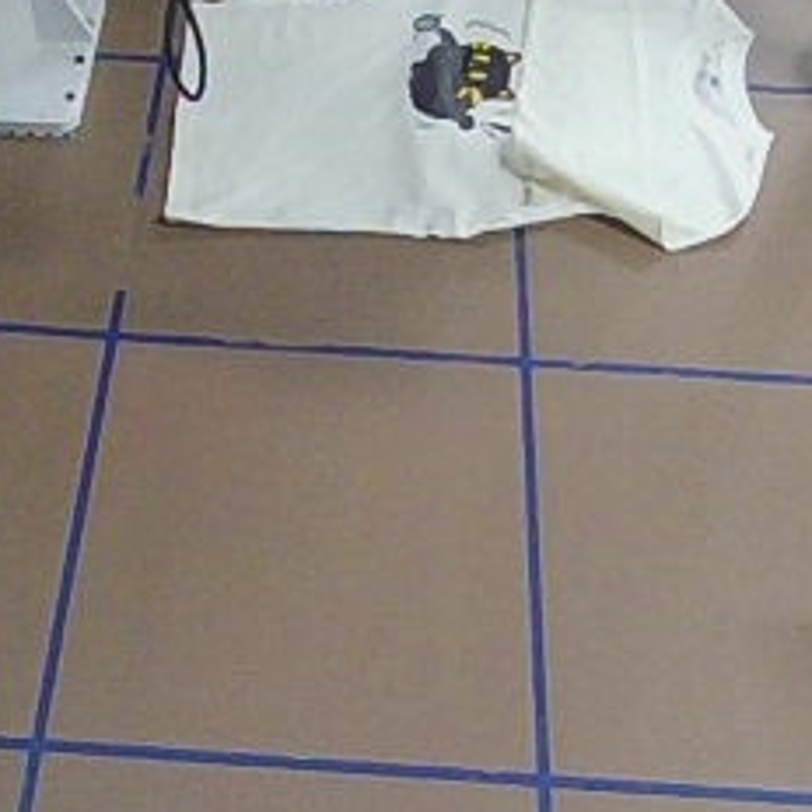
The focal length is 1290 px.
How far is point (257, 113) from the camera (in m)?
1.422
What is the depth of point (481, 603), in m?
1.090
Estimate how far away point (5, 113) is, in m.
1.414
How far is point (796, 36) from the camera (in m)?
1.502
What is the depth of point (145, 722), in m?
1.027
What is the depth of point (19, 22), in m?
1.423
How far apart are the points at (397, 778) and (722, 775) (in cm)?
25.4
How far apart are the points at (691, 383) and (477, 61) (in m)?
0.478
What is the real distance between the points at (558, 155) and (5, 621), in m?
0.749
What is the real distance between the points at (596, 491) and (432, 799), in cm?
32.0
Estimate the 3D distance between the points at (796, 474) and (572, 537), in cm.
22.2
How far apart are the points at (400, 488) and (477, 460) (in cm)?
7.7
